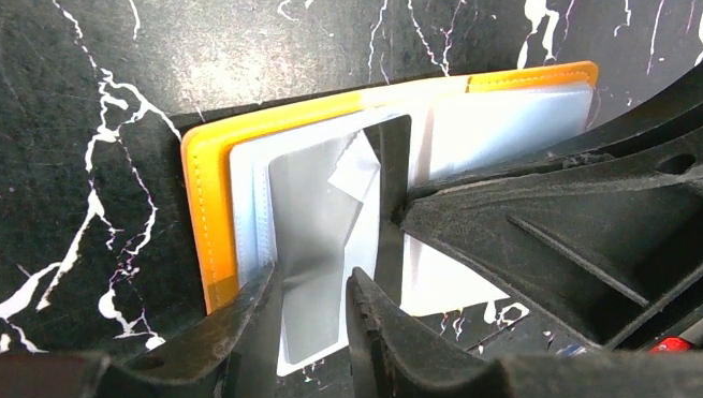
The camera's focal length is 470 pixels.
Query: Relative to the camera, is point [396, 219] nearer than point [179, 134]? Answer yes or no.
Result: No.
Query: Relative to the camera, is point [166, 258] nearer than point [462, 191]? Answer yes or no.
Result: Yes.
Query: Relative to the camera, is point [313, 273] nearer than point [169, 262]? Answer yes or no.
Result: No.
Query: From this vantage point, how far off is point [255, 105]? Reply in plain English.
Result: That's 0.130 metres.
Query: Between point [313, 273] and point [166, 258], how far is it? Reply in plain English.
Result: Straight line: 0.049 metres.
